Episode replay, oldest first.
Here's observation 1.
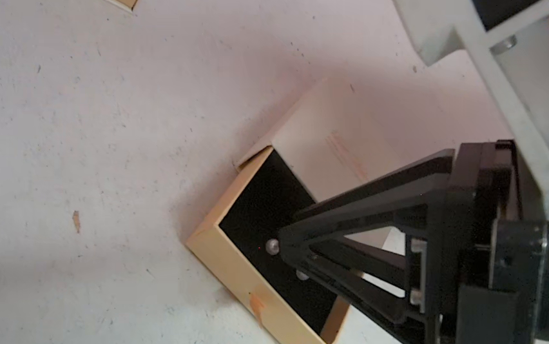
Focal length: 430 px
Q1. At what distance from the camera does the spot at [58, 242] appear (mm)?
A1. It's 182 mm away.

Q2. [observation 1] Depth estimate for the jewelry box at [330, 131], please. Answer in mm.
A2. Around 278 mm.

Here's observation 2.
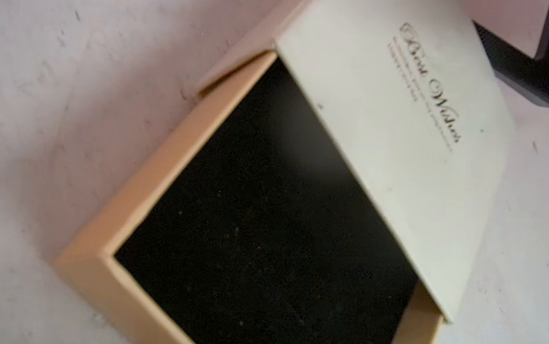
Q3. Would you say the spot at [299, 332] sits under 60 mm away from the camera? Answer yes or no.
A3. no

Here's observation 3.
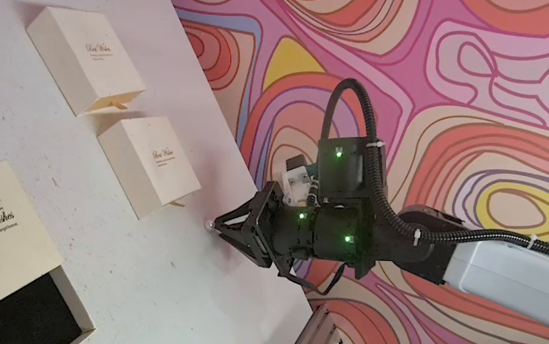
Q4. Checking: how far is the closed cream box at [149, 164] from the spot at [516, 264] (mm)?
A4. 366 mm or so.

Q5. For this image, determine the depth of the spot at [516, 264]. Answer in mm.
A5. Somewhere near 416 mm.

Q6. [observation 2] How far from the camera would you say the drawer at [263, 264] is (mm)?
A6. 109 mm.

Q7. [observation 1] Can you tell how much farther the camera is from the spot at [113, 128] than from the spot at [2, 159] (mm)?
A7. My estimate is 38 mm.

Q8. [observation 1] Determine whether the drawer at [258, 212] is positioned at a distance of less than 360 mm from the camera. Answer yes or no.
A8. yes

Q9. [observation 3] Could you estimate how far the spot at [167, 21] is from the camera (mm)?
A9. It's roughly 723 mm from the lens.

